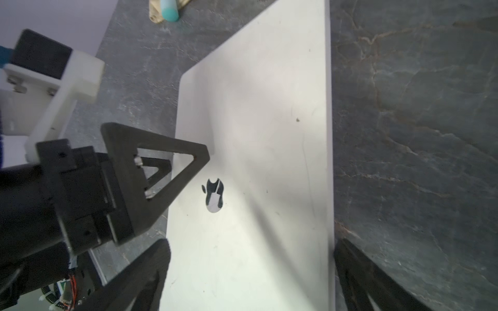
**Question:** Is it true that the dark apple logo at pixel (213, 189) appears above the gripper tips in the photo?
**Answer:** yes

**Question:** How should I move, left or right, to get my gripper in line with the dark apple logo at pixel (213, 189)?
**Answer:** left

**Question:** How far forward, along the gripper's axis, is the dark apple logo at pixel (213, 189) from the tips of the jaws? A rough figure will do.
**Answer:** about 8 centimeters

